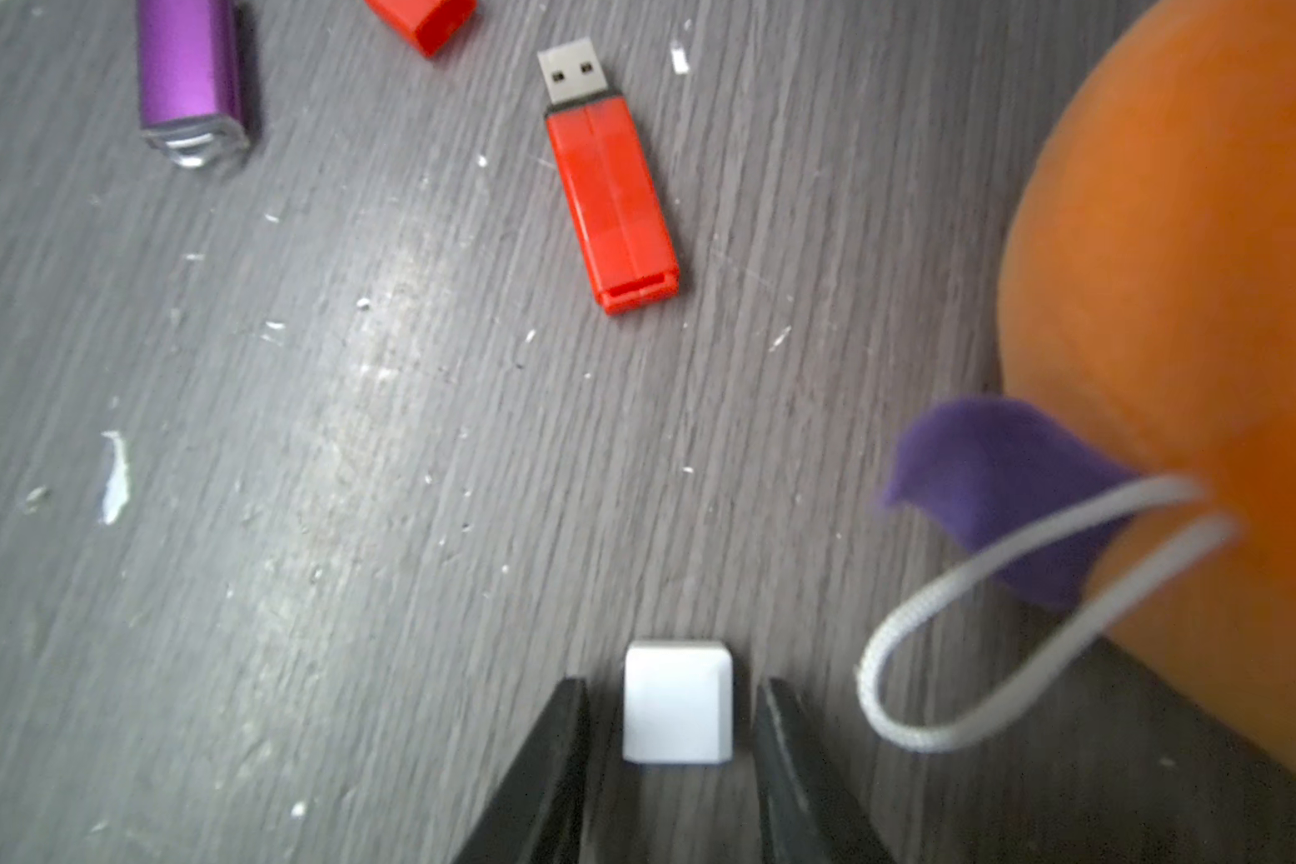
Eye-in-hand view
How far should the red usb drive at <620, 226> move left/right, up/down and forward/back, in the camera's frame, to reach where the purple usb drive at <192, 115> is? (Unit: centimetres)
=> Left 8.5 cm, up 2.2 cm and forward 0.4 cm.
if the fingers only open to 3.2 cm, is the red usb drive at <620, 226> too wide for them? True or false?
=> False.
